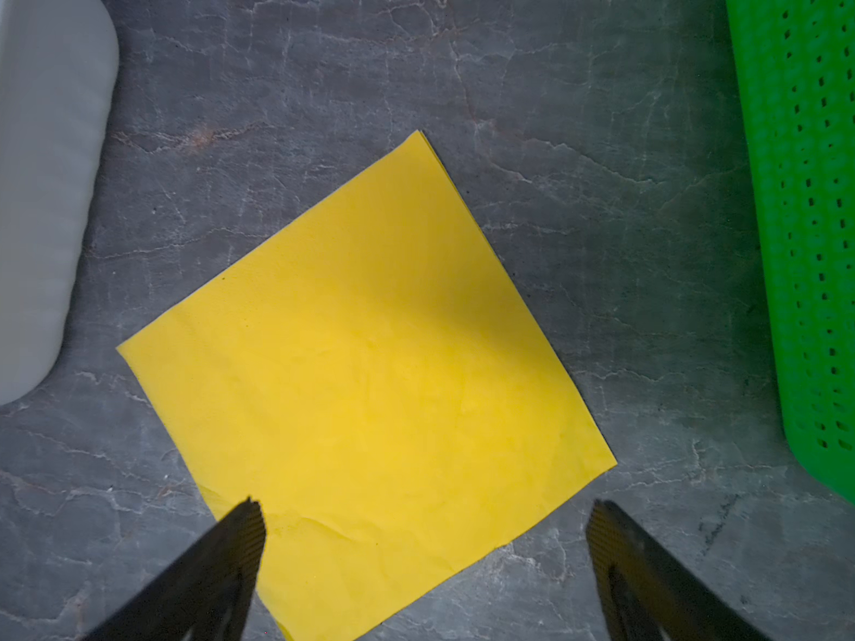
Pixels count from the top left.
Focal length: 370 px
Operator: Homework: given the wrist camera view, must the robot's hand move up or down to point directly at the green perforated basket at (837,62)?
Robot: Nudge it up.
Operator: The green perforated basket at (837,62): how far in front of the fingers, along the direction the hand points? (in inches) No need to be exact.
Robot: 4 inches in the pointing direction.
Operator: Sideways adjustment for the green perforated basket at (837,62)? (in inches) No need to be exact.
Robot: Estimate: 6 inches right.
